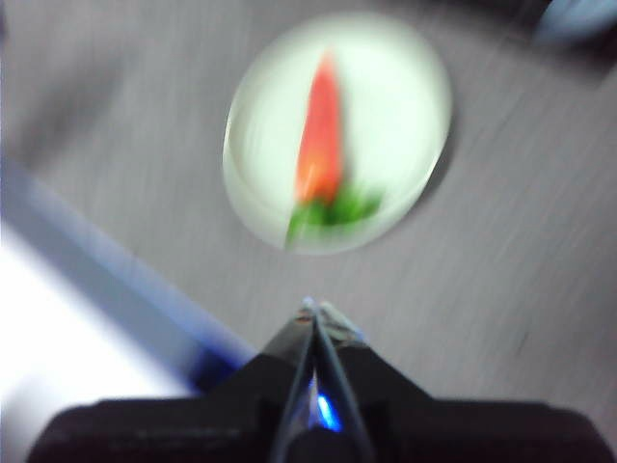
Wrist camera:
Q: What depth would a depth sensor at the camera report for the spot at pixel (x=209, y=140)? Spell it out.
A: Forty-five centimetres.
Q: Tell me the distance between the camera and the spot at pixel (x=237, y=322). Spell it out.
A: Thirty-eight centimetres.
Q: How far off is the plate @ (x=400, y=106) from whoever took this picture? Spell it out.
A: Forty-two centimetres.
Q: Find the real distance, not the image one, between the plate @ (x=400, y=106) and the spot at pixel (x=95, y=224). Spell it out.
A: Thirty-three centimetres.
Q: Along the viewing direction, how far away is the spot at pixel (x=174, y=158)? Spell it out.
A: Forty-six centimetres.
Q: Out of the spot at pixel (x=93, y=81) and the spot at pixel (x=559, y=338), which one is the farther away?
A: The spot at pixel (x=93, y=81).
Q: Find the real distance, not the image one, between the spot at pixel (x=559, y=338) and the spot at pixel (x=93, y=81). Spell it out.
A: Fifty-five centimetres.
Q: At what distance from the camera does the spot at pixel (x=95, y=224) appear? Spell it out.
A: Forty-five centimetres.
